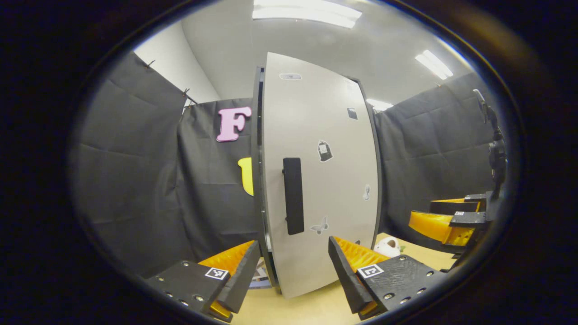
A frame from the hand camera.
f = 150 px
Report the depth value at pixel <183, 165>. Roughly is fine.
883mm

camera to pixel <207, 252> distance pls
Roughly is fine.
814mm

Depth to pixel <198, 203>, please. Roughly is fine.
865mm

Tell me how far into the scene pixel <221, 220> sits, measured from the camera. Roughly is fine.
869mm

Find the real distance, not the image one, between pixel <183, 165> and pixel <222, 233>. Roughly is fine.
642mm

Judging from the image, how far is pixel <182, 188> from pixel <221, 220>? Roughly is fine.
402mm

